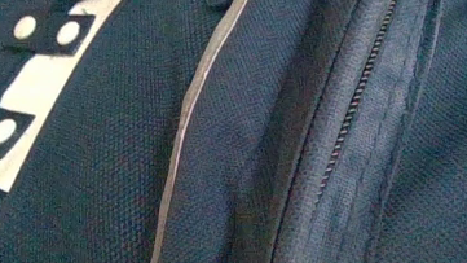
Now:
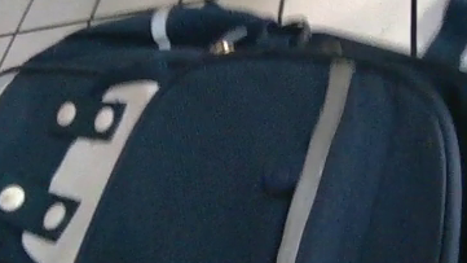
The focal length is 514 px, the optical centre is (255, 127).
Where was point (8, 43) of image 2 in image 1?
out of view
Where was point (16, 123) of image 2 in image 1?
out of view
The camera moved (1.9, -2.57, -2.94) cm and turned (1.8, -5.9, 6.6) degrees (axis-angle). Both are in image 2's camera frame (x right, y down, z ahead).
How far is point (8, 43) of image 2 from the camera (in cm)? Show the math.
Same point in image 1: out of view, so can't triangulate
Depth by eye ≈ 52.7 cm
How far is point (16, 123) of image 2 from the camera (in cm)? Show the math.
Same point in image 1: out of view, so can't triangulate
Depth by eye ≈ 33.5 cm
